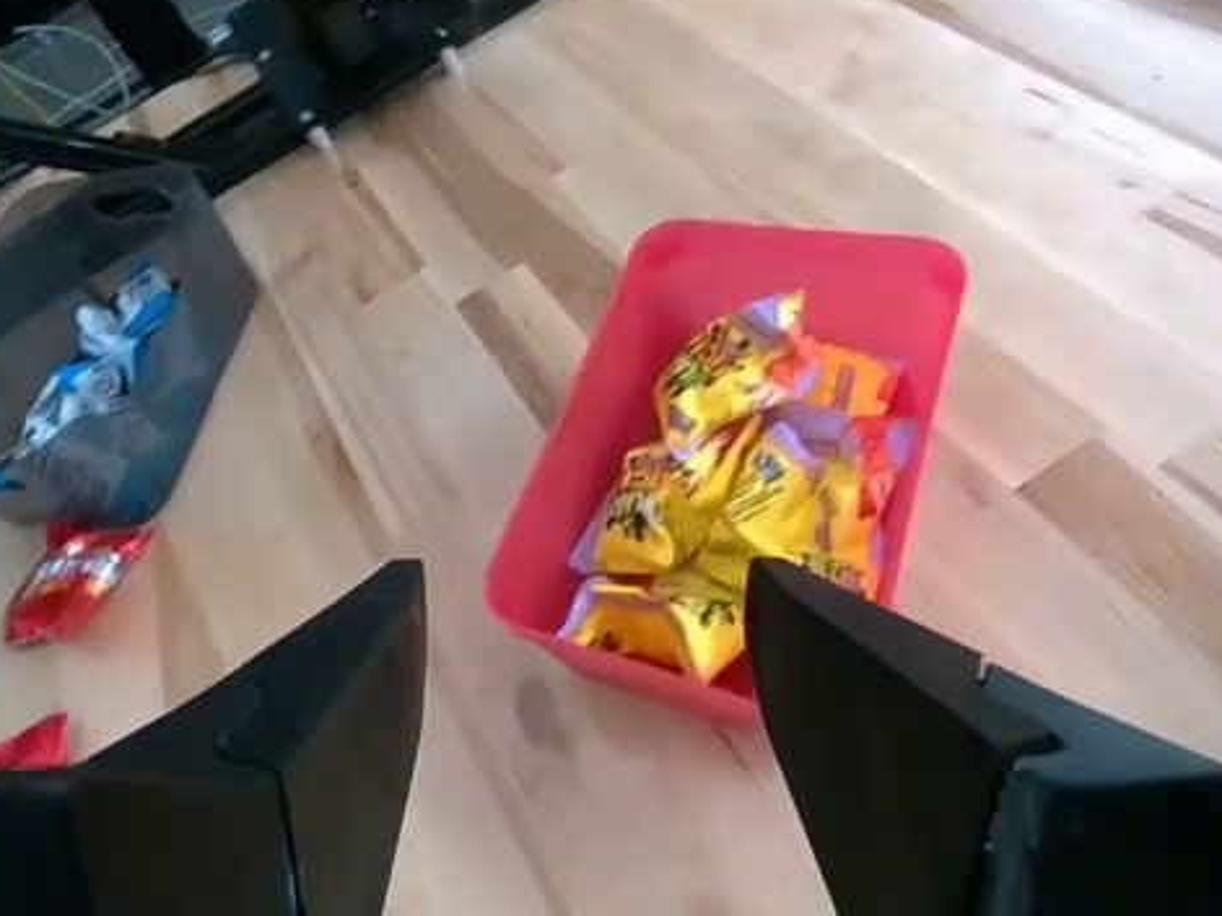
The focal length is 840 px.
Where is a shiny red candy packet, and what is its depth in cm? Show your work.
Position in the image: (73, 579)
Edge pixels: (17, 646), (105, 530)
Size in pixels = √((105 - 17)² + (646 - 530)²) = 146 px
True size ≈ 6.9 cm
Depth = focal length · true size / size in pixels = 840 · 6.9 / 146 = 39.7 cm
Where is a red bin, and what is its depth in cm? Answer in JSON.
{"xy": [880, 281], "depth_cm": 32.6}
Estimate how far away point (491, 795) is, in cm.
31.4
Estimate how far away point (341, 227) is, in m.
0.53
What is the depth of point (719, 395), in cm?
32.1
